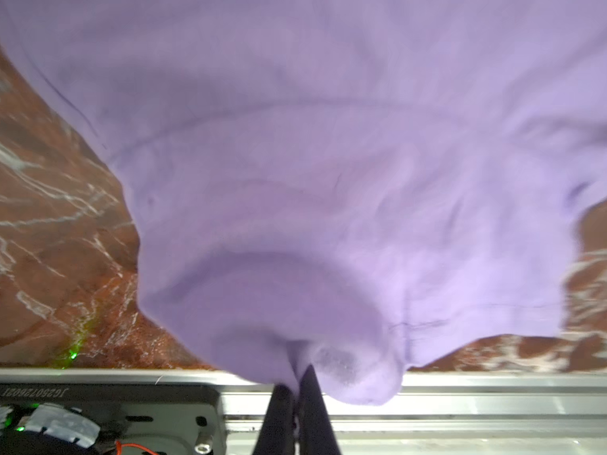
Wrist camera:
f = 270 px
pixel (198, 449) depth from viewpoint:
17 centimetres
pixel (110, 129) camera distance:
9 centimetres
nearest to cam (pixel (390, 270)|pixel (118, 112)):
pixel (118, 112)
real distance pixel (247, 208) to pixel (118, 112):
5 centimetres
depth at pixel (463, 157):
10 centimetres
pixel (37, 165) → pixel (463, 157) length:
15 centimetres
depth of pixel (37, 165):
9 centimetres
